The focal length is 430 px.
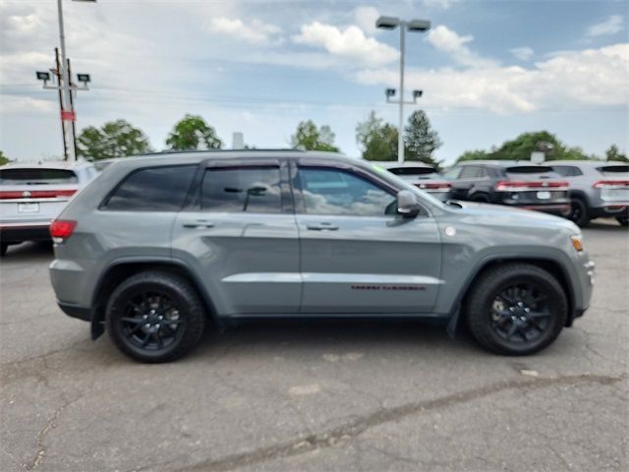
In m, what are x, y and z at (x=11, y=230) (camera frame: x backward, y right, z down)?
(-7.04, -4.96, -0.09)

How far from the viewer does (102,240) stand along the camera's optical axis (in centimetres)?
341

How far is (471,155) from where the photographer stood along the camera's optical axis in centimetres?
6500

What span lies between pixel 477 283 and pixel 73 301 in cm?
330

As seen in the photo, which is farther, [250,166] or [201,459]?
[250,166]

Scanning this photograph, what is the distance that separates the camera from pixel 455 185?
1127 cm

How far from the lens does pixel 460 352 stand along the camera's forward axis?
3674 mm

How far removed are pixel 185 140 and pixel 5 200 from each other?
4772 cm

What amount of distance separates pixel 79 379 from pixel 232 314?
125 centimetres

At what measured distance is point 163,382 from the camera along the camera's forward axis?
322 cm

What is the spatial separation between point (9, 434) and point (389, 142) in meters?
54.7

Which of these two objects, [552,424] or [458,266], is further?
[458,266]

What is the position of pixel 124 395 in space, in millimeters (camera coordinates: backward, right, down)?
(-3051, -1348, 1132)

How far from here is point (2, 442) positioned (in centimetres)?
255

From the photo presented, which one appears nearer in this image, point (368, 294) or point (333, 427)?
point (333, 427)

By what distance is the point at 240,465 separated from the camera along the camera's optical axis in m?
2.34

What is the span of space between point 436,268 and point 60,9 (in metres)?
18.3

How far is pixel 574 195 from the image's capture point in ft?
34.1

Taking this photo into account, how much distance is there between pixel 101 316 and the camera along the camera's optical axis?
3578 millimetres

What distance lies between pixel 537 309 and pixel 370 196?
5.54 ft

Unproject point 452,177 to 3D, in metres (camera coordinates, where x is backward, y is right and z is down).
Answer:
(-11.72, 3.76, -1.59)
